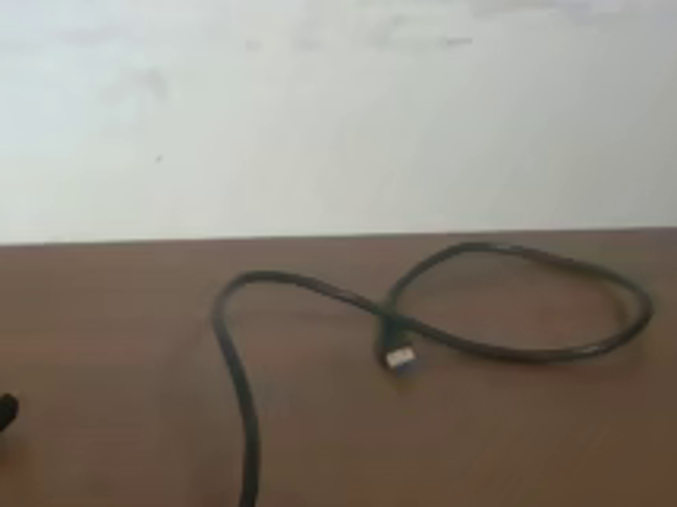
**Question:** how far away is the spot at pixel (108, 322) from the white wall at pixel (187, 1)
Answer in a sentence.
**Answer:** The 3D distance between the white wall at pixel (187, 1) and the spot at pixel (108, 322) comes to 182 mm.

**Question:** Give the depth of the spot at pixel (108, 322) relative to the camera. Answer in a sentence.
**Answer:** Along the camera's viewing axis, the spot at pixel (108, 322) is 530 mm out.

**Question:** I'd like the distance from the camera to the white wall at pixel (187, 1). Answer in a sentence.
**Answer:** The distance from the camera to the white wall at pixel (187, 1) is 573 mm.

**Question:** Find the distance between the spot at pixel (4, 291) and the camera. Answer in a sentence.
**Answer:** The range from the camera to the spot at pixel (4, 291) is 567 mm.

